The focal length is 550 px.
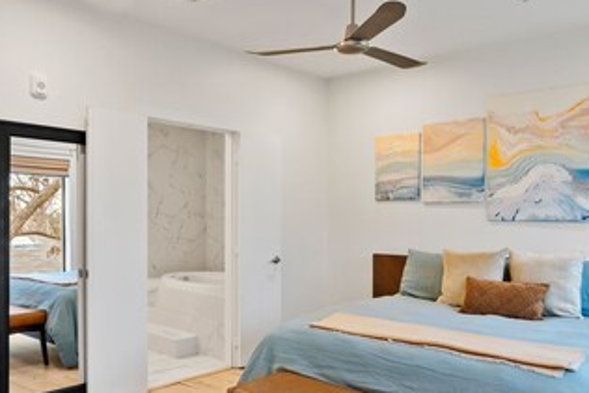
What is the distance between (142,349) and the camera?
375 centimetres

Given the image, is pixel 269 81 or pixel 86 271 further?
pixel 269 81

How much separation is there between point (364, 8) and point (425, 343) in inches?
87.0

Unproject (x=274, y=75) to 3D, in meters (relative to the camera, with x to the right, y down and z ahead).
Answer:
(-0.19, -1.07, 4.96)

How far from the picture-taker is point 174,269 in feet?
21.4

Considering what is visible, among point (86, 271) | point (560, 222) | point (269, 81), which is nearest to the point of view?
point (86, 271)

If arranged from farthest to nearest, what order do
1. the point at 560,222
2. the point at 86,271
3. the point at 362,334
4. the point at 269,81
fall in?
the point at 269,81, the point at 560,222, the point at 86,271, the point at 362,334

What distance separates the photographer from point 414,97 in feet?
16.1

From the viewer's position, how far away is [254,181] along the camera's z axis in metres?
4.68

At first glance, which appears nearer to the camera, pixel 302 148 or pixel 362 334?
pixel 362 334

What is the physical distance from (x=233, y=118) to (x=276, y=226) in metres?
1.03

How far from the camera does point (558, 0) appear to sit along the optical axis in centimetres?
363

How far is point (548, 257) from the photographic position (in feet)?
12.0

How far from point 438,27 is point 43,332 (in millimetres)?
3478

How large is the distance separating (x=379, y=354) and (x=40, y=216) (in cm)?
228

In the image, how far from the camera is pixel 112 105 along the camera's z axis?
371 cm

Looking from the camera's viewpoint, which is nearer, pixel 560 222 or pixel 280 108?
pixel 560 222

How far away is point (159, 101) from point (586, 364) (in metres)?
3.10

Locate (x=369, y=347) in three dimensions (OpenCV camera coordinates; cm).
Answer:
(37, 75, 266)

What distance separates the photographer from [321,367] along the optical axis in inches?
108

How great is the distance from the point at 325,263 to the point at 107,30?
2946 mm

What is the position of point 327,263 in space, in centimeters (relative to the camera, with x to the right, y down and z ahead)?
(32, 68, 544)

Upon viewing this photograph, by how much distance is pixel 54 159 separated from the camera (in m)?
3.46
